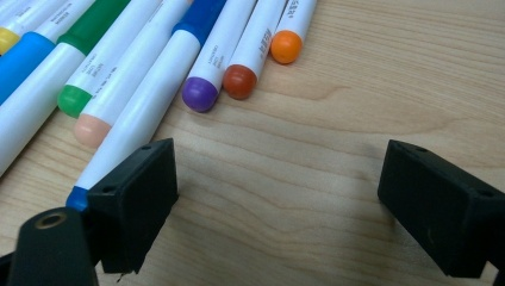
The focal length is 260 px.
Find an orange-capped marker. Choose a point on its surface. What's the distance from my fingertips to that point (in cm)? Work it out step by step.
Where the fingertips would meet: at (272, 157), depth ~ 11.2 cm
Orange-capped marker: at (288, 39), depth ~ 12.2 cm
Ahead = object depth - fingertip depth = 12.2 - 11.2 = 1.0 cm
Right of the fingertips ~ 0.8 cm
Down from the fingertips ~ -5.5 cm
Total distance = sqrt(ahead**2 + right**2 + down**2) = sqrt(1.0**2 + 0.8**2 + (-5.5)**2) = 5.6 cm
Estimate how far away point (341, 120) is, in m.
0.117
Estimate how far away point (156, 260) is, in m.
0.091
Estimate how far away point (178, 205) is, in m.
0.099
